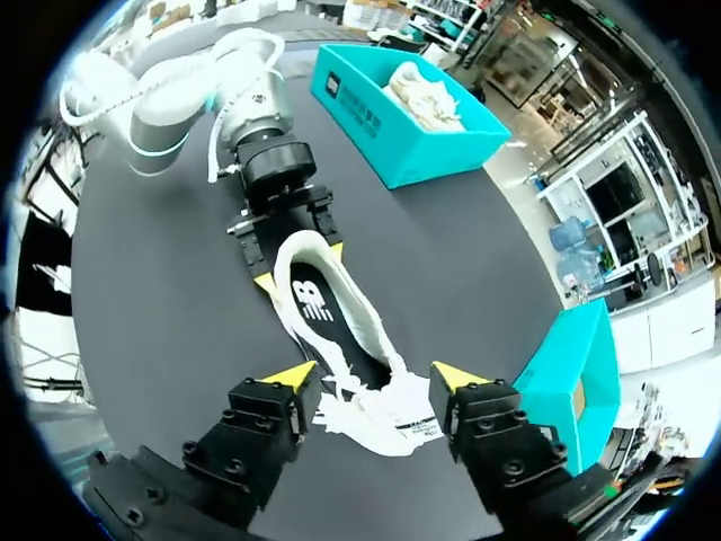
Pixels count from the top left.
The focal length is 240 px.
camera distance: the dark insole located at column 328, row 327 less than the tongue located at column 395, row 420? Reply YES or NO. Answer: NO
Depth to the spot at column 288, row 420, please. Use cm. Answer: ~7.0 cm
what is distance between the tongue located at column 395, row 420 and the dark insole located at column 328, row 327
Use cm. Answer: ~13.2 cm
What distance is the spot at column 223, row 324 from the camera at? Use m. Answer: ~0.253 m
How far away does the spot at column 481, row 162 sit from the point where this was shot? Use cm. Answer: ~48.8 cm
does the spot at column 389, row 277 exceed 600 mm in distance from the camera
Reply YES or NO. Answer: NO
